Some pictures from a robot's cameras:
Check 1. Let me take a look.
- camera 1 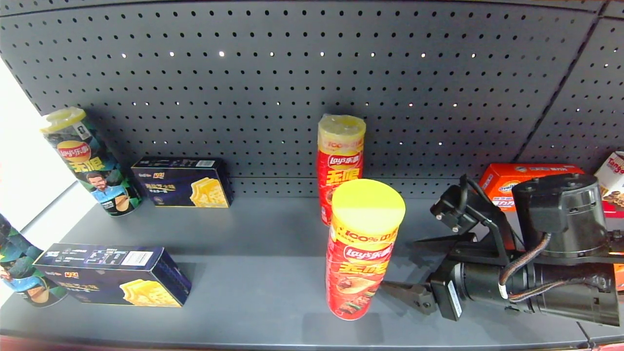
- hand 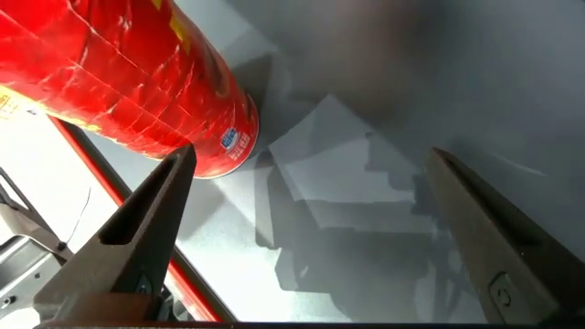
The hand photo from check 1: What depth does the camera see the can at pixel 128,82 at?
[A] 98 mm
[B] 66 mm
A
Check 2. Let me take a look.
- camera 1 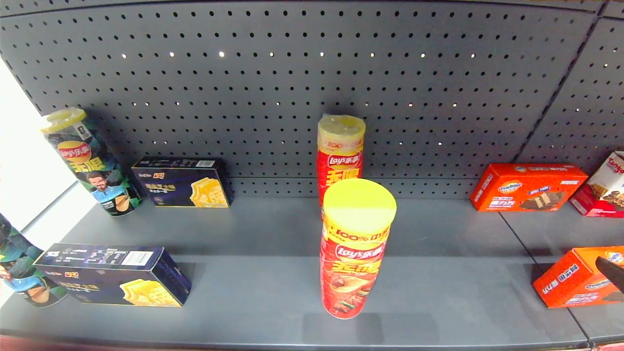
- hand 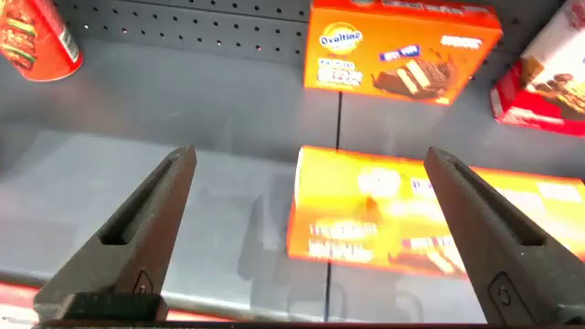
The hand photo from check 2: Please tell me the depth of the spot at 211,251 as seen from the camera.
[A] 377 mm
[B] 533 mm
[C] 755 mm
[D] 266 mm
D
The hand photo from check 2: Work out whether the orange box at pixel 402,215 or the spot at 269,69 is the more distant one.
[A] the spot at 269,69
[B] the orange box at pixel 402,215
A
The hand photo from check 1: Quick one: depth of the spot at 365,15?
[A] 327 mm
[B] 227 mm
B
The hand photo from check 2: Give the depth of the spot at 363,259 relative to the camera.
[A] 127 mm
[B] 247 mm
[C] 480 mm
B
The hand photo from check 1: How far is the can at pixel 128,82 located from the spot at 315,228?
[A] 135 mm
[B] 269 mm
A
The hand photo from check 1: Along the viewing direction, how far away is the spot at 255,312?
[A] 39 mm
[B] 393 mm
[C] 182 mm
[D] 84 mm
C
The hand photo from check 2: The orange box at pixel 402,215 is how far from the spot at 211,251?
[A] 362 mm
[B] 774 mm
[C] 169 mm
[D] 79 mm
C
